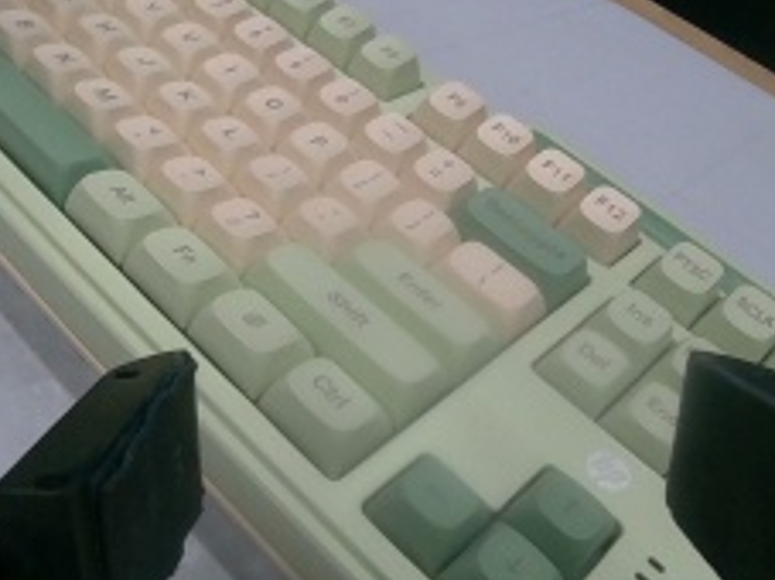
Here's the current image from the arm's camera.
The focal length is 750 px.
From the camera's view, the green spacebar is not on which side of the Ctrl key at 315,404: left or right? Right
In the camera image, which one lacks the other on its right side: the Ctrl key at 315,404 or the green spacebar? The Ctrl key
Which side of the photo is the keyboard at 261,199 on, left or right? Left
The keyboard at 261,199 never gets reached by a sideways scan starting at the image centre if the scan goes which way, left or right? Right
